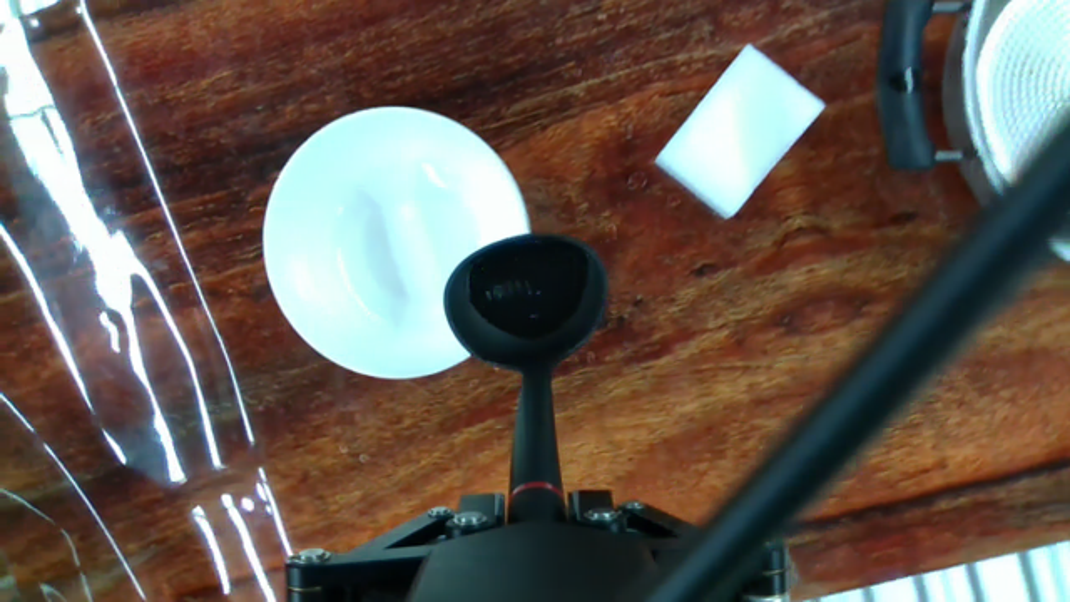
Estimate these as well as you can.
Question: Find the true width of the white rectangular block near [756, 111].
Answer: 0.069 m.

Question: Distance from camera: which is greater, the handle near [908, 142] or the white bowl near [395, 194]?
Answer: The white bowl.

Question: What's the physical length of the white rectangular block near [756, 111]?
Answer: 0.103 m.

